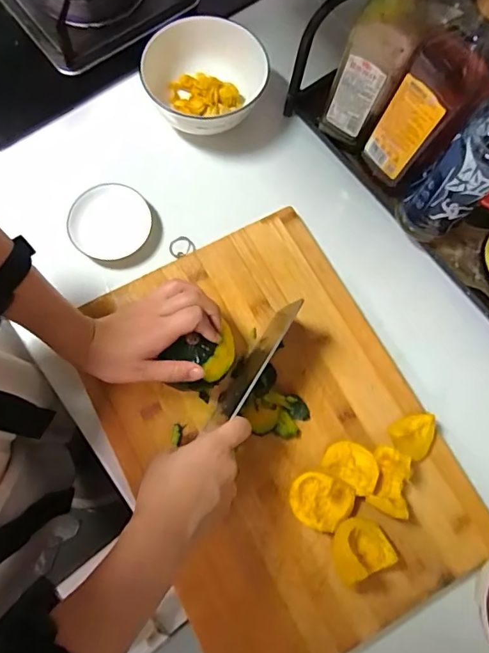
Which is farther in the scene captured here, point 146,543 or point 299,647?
point 299,647

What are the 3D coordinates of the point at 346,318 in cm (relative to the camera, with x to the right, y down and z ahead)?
(11.3, -1.1, 55.9)

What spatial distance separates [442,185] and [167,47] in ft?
1.219

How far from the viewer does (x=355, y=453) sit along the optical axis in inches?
19.85

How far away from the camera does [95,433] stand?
1.671 ft

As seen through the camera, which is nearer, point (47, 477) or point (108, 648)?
point (108, 648)

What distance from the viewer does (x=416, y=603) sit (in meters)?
0.492

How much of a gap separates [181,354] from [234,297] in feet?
0.367

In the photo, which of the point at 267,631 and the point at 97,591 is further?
the point at 267,631

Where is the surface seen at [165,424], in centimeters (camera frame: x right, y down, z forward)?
(-8.4, 10.1, 51.0)

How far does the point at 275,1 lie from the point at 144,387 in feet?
1.911

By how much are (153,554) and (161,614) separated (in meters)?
0.189

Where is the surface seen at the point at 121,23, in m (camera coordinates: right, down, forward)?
(-0.173, -0.429, 0.634)

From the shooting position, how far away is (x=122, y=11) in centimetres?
63.5

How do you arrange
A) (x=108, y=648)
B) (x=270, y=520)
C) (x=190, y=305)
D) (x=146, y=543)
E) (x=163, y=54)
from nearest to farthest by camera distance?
(x=108, y=648) < (x=146, y=543) < (x=190, y=305) < (x=270, y=520) < (x=163, y=54)

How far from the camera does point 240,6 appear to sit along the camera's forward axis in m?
0.669

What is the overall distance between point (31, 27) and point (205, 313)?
1.628 ft

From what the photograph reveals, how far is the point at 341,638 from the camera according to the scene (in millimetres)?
479

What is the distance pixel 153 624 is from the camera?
0.473m

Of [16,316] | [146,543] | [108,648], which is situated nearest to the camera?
[108,648]

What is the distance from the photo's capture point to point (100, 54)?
2.012 ft

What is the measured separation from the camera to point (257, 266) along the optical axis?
55.9 centimetres

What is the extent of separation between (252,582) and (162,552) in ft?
0.560
